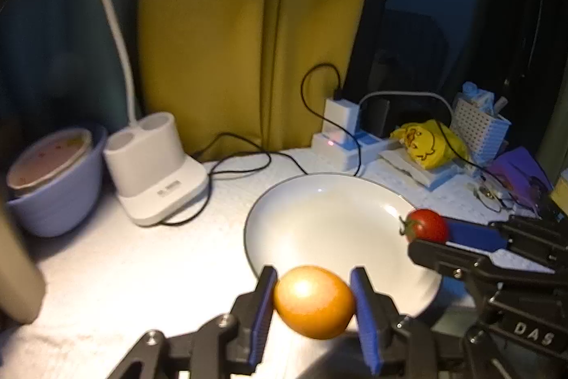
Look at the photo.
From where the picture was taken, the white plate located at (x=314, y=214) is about 25.4 cm away.
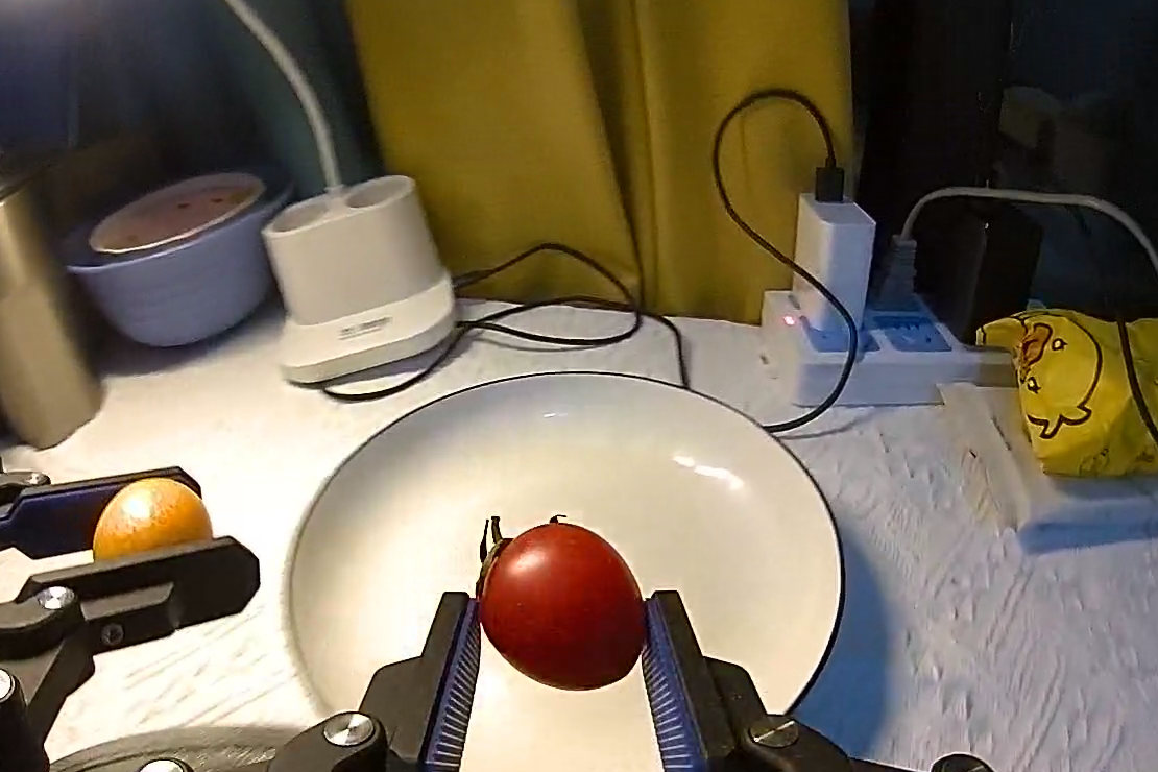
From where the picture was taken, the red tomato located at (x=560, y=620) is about 11.1 cm away.
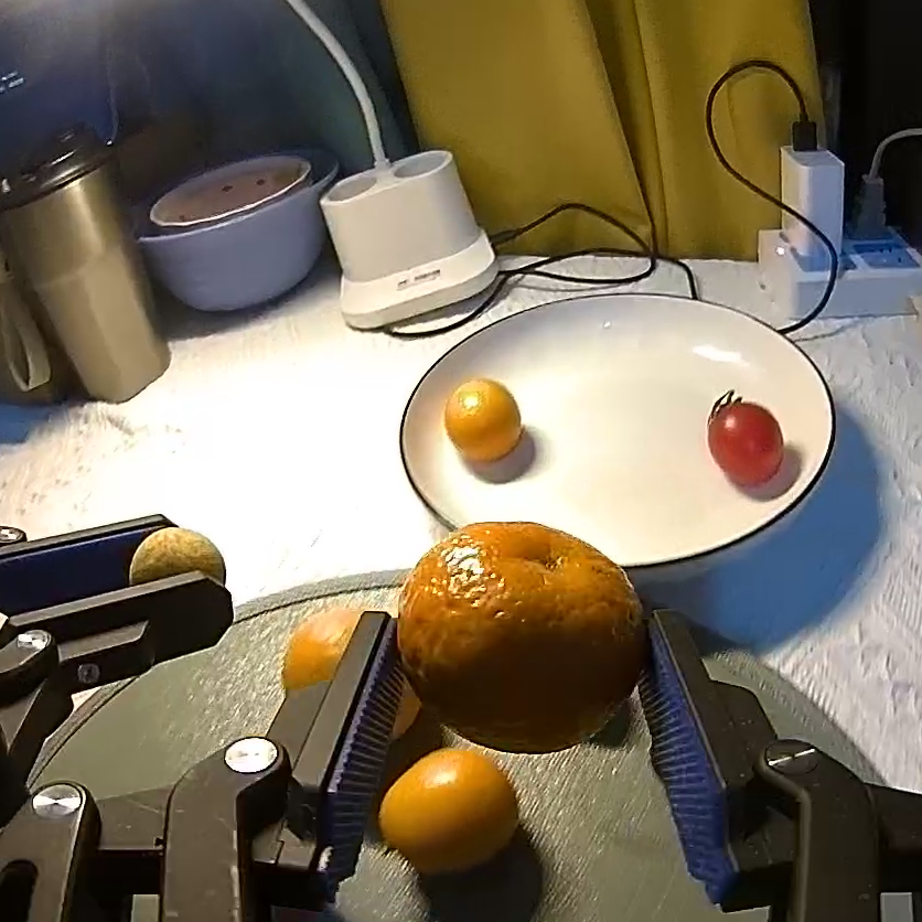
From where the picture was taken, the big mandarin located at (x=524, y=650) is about 10.1 cm away.
